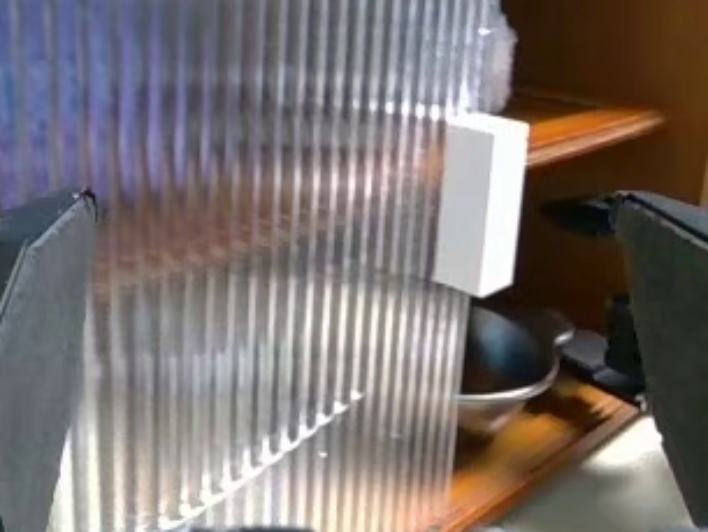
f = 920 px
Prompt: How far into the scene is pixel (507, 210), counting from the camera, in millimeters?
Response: around 355 millimeters

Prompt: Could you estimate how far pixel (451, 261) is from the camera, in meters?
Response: around 0.366 meters

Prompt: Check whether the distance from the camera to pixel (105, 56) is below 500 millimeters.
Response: yes

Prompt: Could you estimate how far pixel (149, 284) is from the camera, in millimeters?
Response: around 266 millimeters

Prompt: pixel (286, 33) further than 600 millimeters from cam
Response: no

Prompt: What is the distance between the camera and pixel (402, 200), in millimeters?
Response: around 346 millimeters

